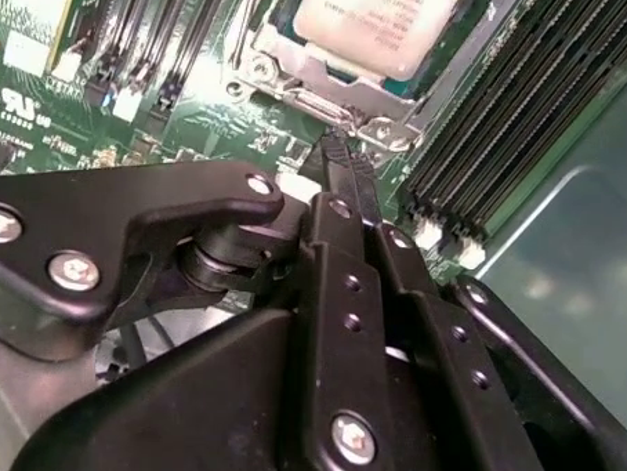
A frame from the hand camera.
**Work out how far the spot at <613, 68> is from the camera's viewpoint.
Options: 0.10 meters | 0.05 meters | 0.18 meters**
0.18 meters

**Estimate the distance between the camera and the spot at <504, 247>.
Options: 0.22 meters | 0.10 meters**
0.22 meters

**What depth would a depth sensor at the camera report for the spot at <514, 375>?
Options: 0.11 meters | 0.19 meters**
0.11 meters

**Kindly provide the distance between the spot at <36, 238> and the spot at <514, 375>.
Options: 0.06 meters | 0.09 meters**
0.09 meters

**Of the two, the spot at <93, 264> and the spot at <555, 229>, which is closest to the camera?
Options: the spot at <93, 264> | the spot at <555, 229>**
the spot at <93, 264>

